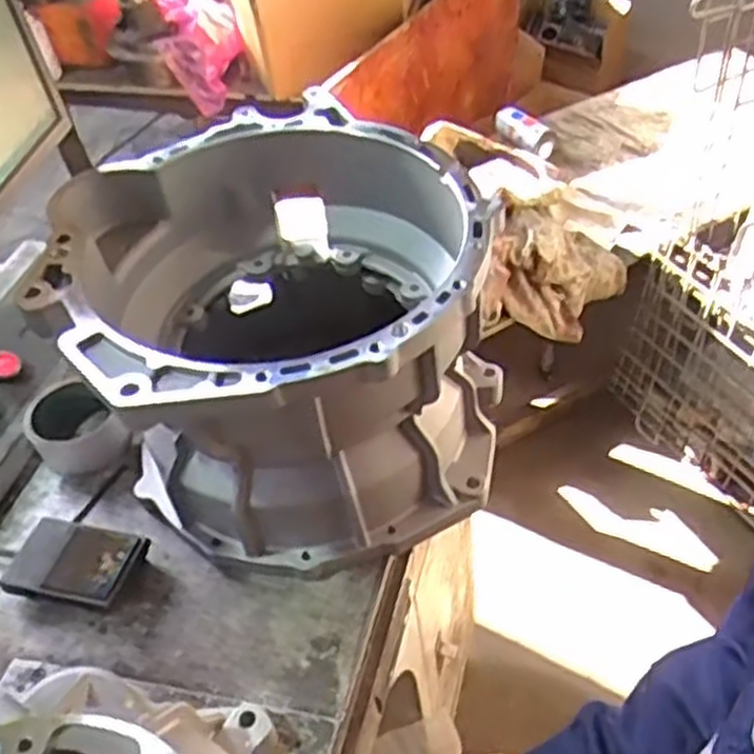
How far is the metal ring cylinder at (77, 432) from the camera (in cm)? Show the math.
Edges: (38, 395), (107, 468)
True size ≈ 9.6 cm
Apparent size = √((107 - 38)² + (468 - 395)²) = 100 px
Focal length ≈ 830 px
Distance from the camera = focal length · true size / apparent size = 830 · 9.6 / 100 = 79.7 cm
